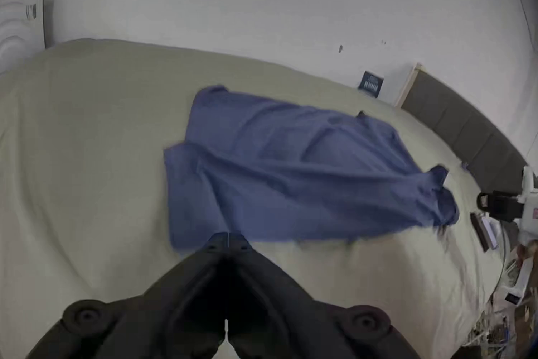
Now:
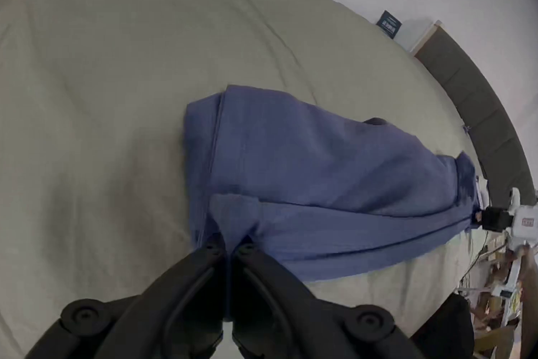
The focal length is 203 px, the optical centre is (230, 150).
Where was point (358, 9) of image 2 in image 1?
[339, 78]
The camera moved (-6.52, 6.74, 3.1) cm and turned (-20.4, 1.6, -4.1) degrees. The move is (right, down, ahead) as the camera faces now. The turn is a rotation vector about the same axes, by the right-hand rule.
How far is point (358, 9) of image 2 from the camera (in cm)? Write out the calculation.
In image 1: (339, 78)
Lens distortion: too large to triangulate
Depth by eye: about 77.6 cm
